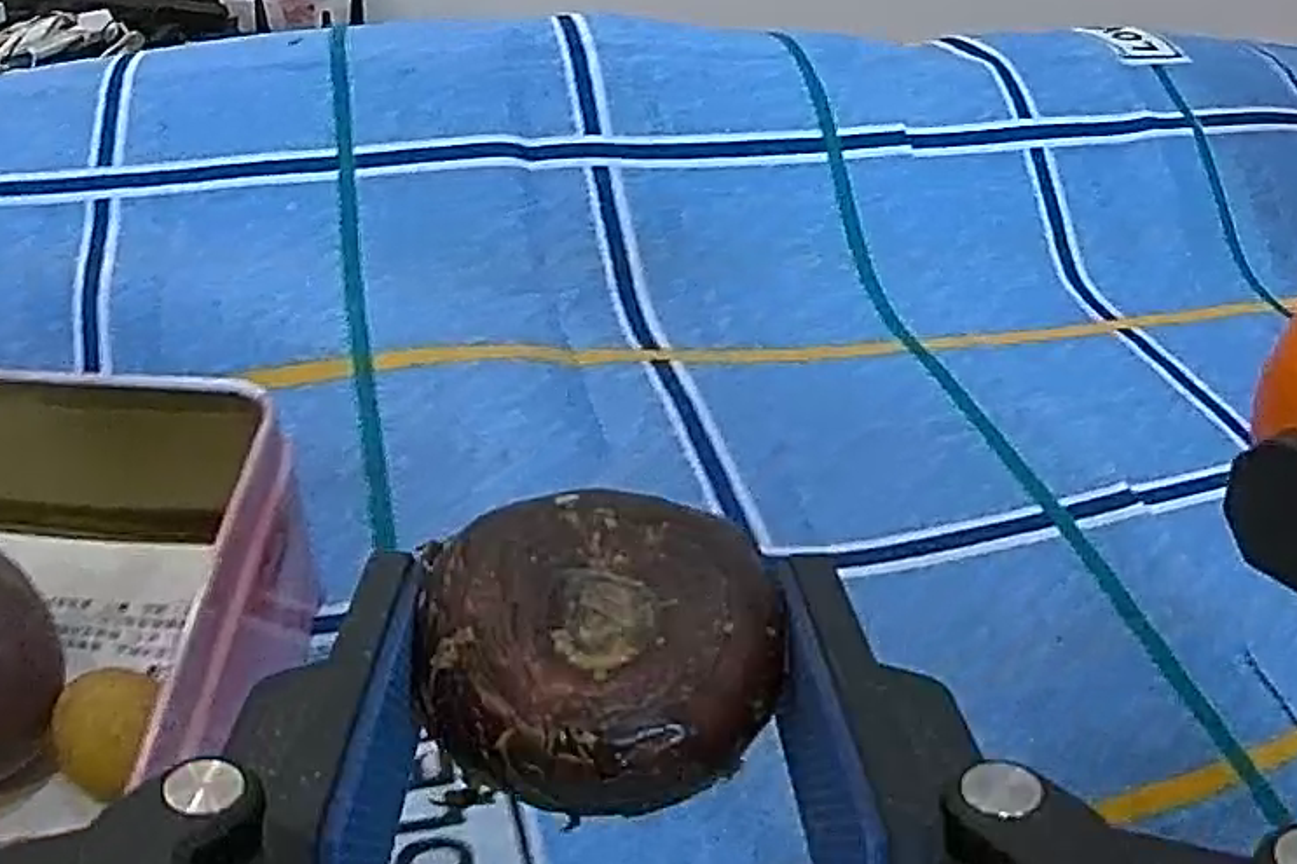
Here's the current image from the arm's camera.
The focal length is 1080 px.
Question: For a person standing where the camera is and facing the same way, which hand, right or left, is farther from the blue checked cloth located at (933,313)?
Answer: left

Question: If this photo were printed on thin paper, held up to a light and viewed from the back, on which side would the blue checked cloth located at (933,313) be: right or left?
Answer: left

